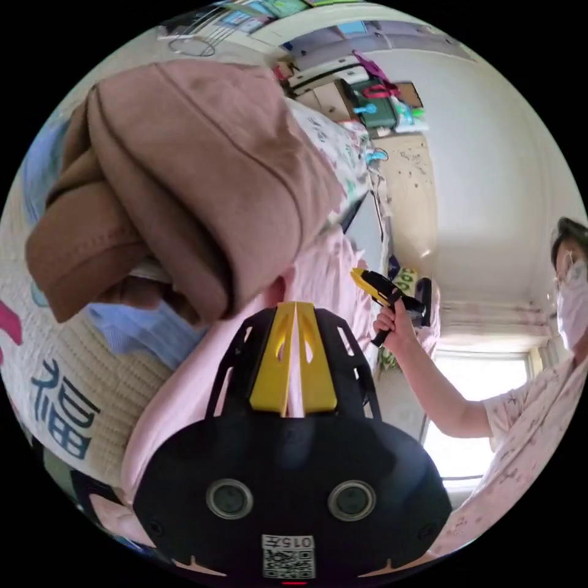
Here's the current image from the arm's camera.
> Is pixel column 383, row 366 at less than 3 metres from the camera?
Yes.
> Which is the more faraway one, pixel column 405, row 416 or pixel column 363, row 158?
Pixel column 405, row 416.
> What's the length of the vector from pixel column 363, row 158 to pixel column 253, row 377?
1.27 metres.
